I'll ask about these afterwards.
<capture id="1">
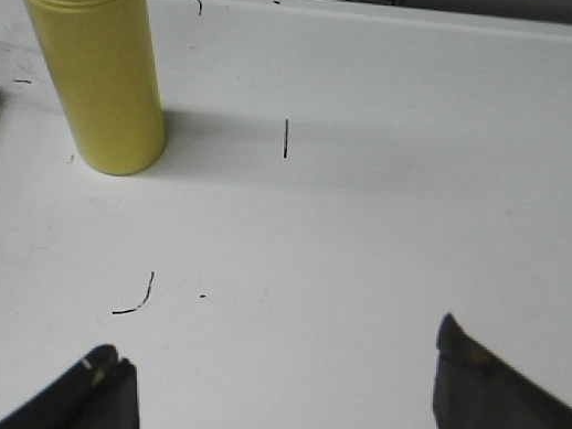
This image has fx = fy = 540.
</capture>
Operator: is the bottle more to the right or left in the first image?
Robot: Left
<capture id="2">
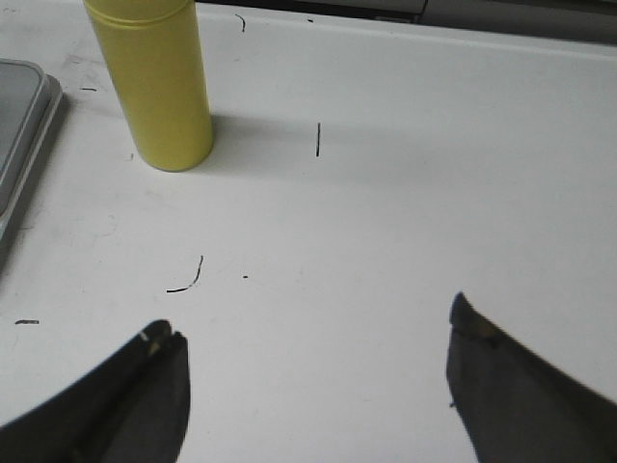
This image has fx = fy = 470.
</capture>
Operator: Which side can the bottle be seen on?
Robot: Left
